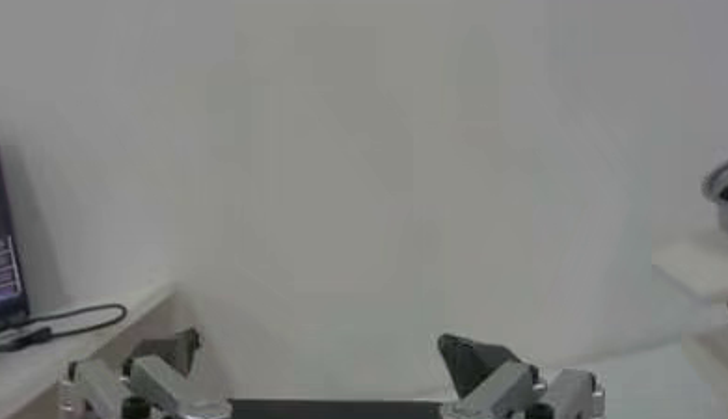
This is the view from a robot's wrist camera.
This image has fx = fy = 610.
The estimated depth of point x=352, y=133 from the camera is 69 centimetres.
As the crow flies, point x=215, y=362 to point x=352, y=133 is 33 centimetres.
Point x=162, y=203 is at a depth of 72 centimetres.
